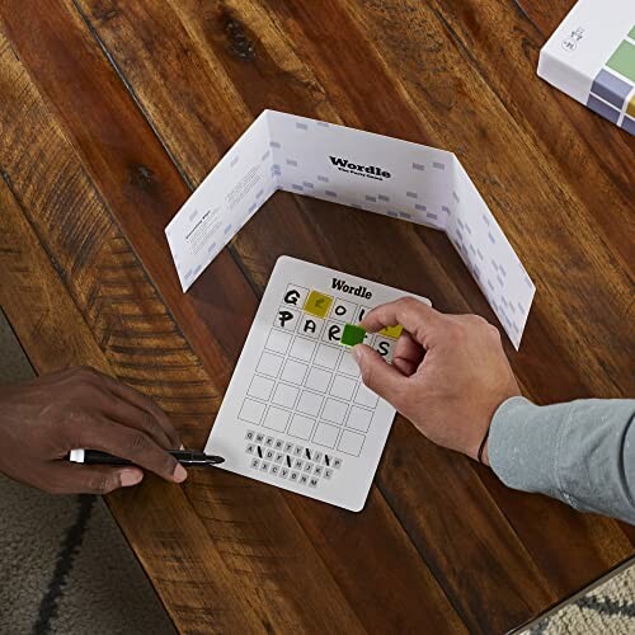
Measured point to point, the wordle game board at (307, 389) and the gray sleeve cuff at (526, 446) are 0.2 metres apart.
